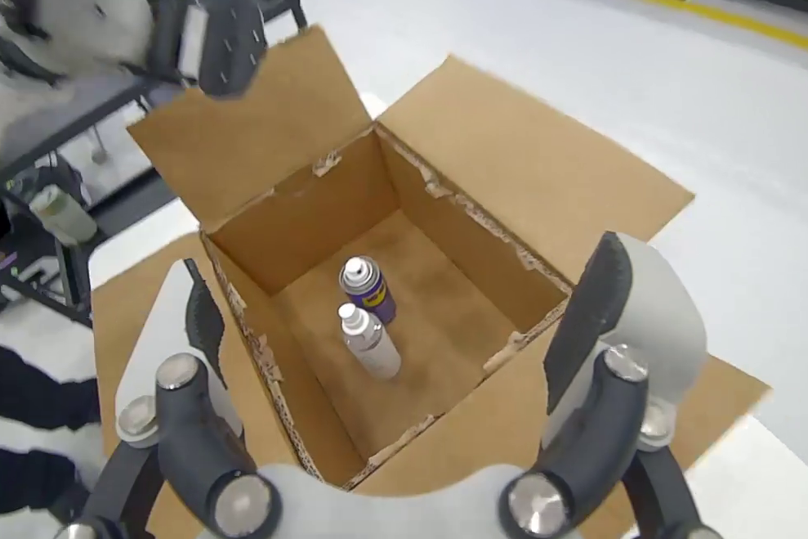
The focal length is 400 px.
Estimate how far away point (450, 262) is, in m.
0.490
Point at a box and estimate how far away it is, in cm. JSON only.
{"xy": [480, 199], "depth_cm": 35.0}
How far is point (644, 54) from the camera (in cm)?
156.8
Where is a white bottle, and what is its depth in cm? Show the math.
Position in the image: (368, 340)
Opposite edges: (352, 352), (384, 327)
Span in the image = sqrt((384 - 352)^2 + (352 - 327)^2) = 41 px
Physical span ≈ 3.8 cm
Depth = focal length * physical span / span in the image = 400 * 3.8 / 41 = 37.1 cm
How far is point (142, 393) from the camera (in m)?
0.080
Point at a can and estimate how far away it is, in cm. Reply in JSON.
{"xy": [360, 277], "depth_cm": 40.0}
